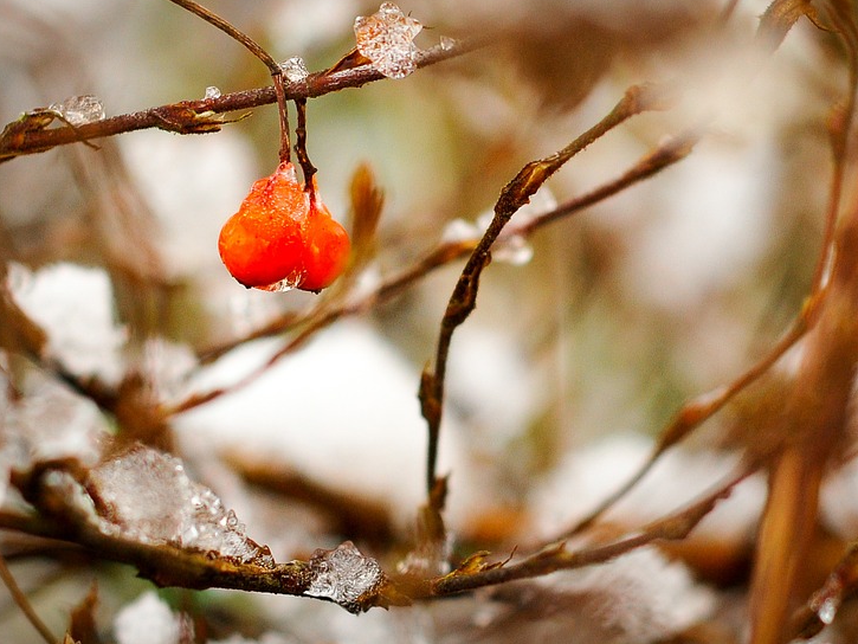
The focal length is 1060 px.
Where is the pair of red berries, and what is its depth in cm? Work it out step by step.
Position in the image: (283, 237)
Endpoints: (232, 218), (347, 262)
Size in pixels = sqrt((347 - 232)**2 + (262 - 218)**2) = 123 px
Actual size ~ 1.0 cm
Depth = focal length * actual size / size in pixels = 1060 * 1.0 / 123 = 8.6 cm
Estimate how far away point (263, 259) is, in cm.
8.7
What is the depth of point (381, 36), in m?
0.082
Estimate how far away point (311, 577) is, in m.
0.083
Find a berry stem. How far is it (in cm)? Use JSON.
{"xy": [259, 56], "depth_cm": 8.0}
